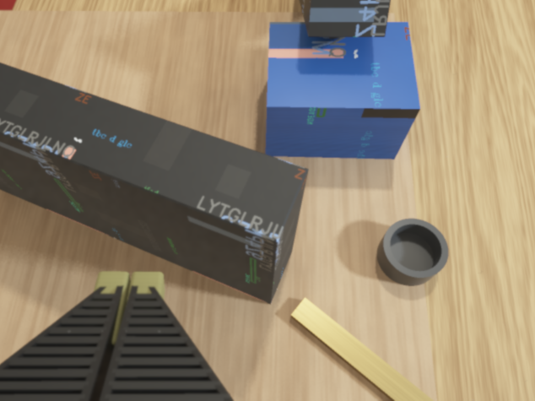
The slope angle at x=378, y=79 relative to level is 0°.
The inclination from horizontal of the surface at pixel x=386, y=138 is 90°.
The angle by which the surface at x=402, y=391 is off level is 0°.
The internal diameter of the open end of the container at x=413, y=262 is 3 centimetres.
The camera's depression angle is 64°.
